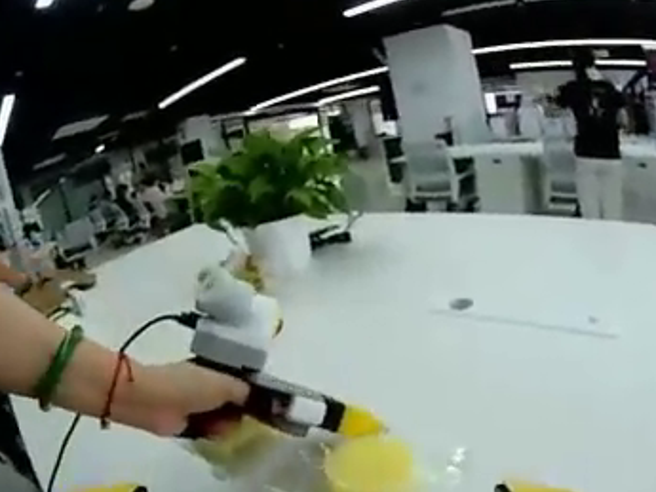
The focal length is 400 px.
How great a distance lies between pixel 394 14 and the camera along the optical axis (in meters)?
4.766

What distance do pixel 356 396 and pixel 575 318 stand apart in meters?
0.332

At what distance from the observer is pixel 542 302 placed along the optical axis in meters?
0.547

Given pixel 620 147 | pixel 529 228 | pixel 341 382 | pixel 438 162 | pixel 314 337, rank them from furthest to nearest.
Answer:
pixel 438 162
pixel 620 147
pixel 529 228
pixel 314 337
pixel 341 382

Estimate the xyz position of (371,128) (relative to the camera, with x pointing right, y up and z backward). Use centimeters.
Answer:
(60.7, 166.9, -546.4)

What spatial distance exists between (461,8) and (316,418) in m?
5.869

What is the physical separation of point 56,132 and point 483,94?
243.31 inches

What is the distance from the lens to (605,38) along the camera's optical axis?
437.9cm

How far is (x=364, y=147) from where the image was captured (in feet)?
18.013

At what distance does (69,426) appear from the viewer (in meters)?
0.455

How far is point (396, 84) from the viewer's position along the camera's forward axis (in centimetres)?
514.2

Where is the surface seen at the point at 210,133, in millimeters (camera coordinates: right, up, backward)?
(-1665, 1661, -5484)

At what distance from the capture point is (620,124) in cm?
212.8

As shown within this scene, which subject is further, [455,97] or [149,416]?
[455,97]

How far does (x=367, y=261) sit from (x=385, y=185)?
4.148 metres

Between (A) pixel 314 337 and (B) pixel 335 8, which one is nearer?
(A) pixel 314 337

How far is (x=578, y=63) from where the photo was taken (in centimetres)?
221.4

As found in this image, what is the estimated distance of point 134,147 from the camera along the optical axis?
5.275 metres

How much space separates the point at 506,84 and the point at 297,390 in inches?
244.74

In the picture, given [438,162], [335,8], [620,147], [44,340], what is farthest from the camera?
[335,8]

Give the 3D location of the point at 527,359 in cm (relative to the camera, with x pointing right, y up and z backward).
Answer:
(24.0, -12.8, -42.4)

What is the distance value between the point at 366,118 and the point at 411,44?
127.5cm
